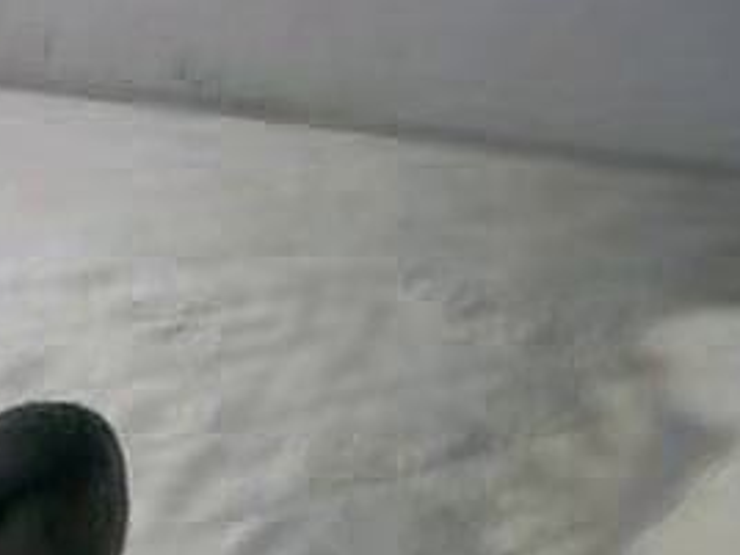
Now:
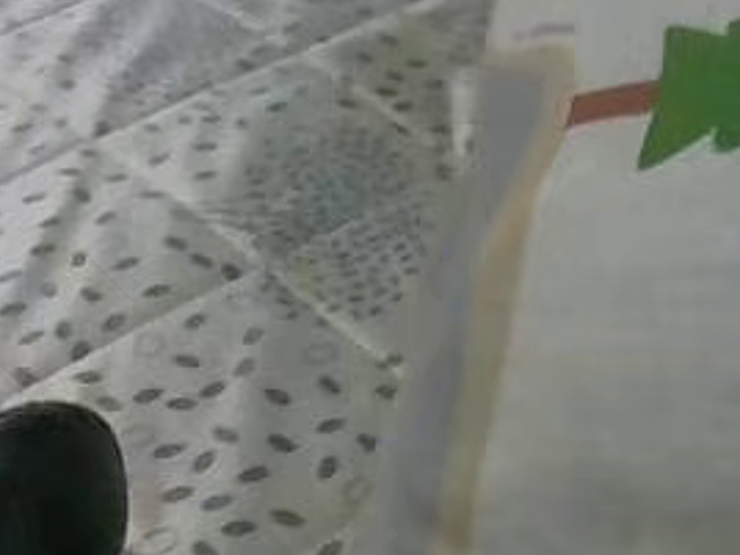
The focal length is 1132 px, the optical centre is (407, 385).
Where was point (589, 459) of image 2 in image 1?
out of view
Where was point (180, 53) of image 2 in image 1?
out of view
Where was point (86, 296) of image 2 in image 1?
out of view
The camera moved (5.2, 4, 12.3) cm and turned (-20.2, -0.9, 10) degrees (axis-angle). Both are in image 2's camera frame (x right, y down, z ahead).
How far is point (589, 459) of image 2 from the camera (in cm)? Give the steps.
Same point in image 1: out of view, so can't triangulate
Depth ≈ 18.3 cm
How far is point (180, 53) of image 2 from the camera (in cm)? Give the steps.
Same point in image 1: out of view, so can't triangulate
Depth ≈ 46.6 cm
